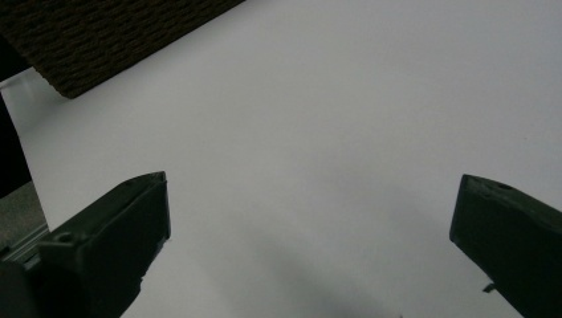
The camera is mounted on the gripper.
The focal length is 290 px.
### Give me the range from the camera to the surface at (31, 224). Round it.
Roughly 1.19 metres

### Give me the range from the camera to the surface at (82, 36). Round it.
Roughly 0.33 metres

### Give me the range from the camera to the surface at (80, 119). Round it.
Roughly 0.32 metres

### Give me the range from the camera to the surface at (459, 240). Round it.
Roughly 0.09 metres

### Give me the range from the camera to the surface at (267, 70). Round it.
Roughly 0.30 metres

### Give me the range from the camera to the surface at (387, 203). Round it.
Roughly 0.17 metres

